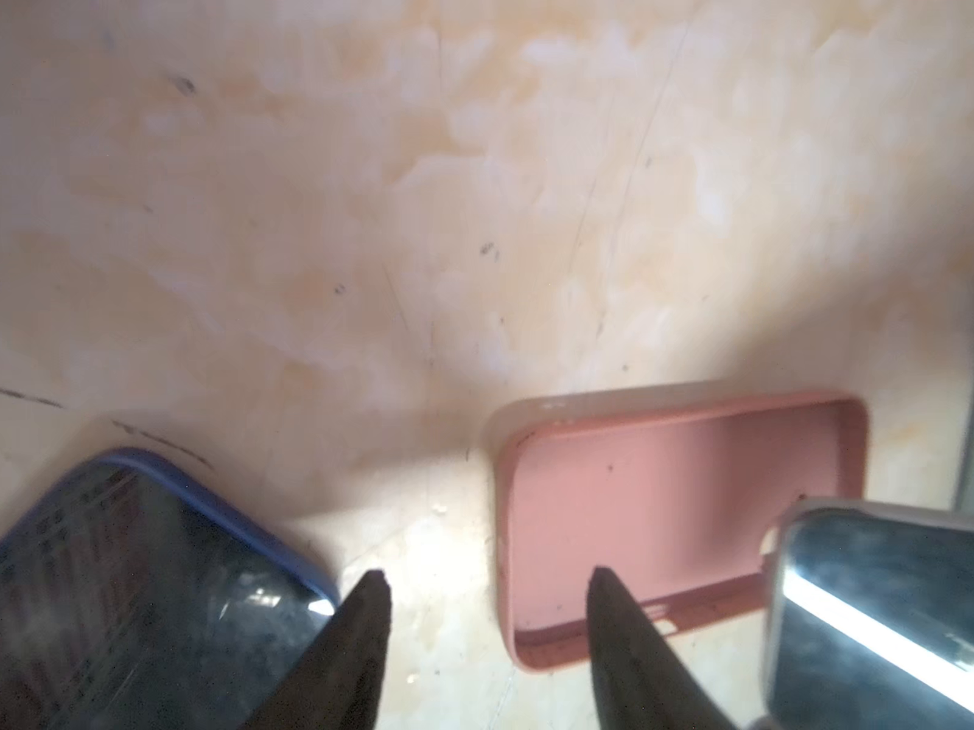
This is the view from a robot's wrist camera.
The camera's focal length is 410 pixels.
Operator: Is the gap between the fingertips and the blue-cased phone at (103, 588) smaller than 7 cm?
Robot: no
